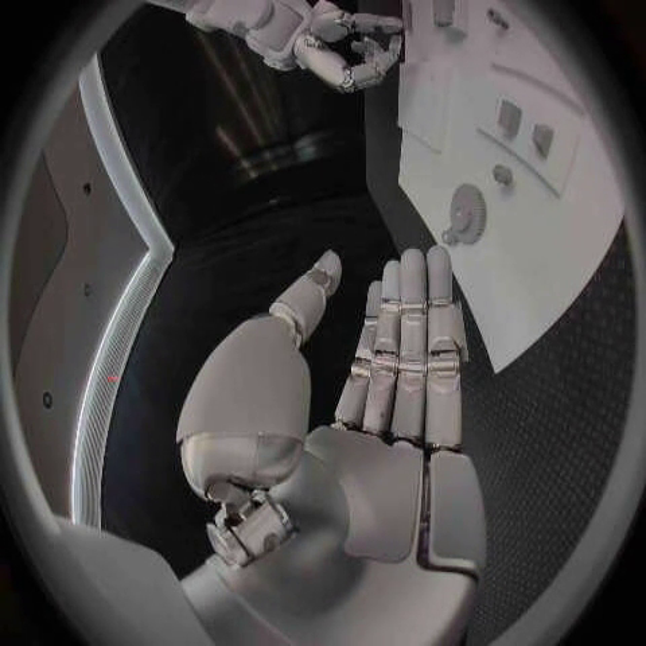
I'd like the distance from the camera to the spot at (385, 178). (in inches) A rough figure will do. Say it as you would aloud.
fifteen inches

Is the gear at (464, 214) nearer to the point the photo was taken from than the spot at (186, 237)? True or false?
true

